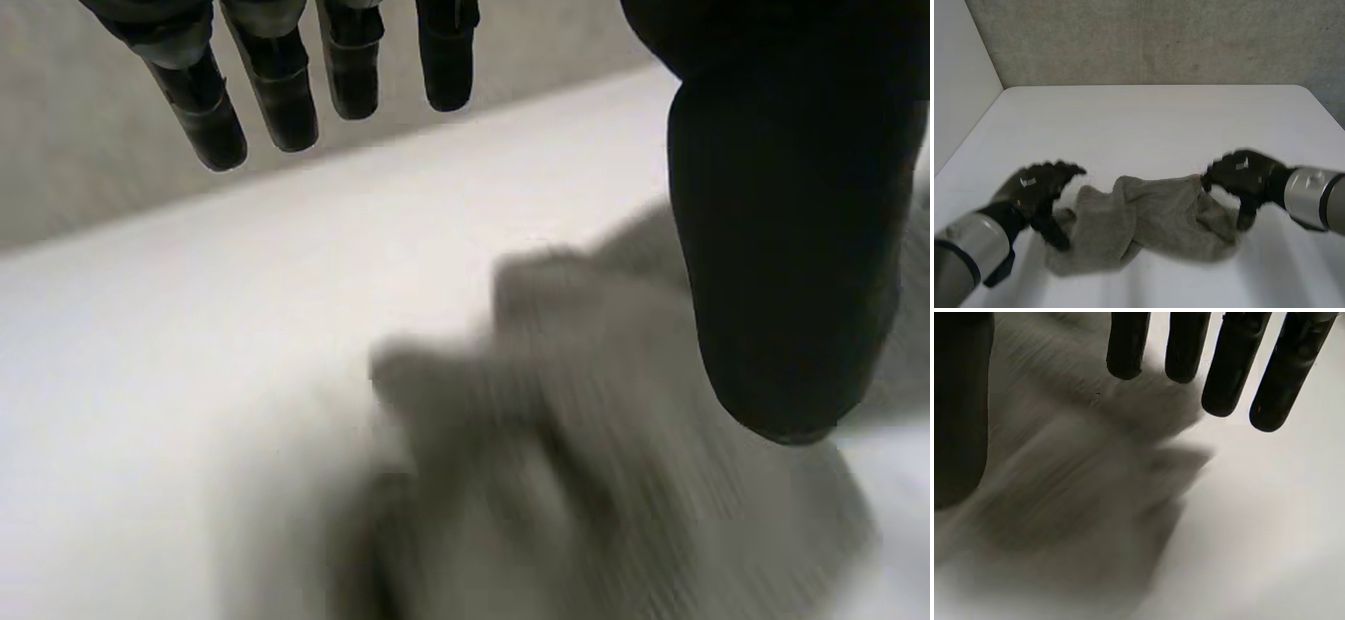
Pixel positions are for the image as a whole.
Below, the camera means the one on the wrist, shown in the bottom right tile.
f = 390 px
In this image, is the surface at (1344, 455) over 30 inches away from the camera? True or false?
false
Could you estimate how far the surface at (1337, 499) is from the camera? Report lengths in inches.
18.1
Give me the depth of the surface at (1341, 434). Report lengths in inches.
20.5
The surface at (1344, 484) closer than 9 inches to the lens? True or false?
false
